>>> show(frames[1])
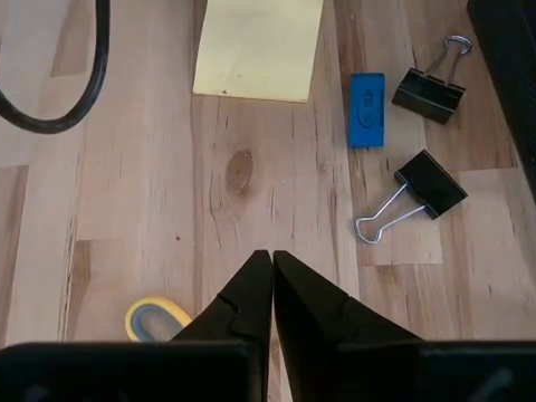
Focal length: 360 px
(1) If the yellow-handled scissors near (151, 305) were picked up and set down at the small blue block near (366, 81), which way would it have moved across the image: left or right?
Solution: right
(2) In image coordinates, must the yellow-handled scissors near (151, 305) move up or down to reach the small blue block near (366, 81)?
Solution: up
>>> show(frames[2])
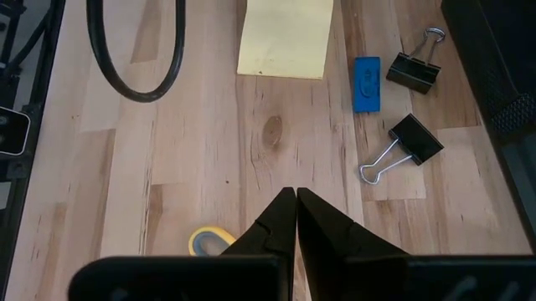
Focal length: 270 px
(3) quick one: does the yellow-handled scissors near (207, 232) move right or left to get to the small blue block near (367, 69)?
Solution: right
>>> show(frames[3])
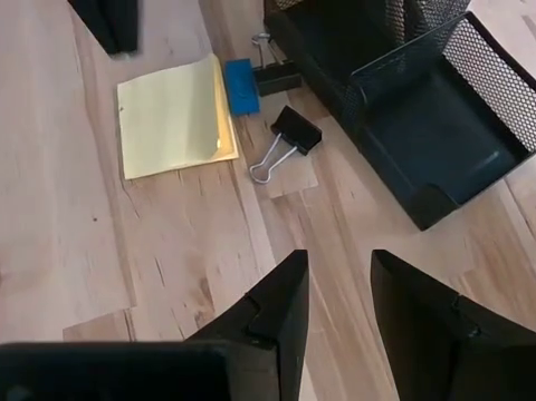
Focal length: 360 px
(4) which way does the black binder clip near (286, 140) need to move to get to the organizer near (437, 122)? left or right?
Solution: right
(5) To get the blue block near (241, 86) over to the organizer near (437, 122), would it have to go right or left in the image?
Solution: right
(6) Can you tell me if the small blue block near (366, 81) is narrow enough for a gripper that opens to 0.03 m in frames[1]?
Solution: yes
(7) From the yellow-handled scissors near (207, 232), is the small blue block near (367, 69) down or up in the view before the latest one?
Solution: up
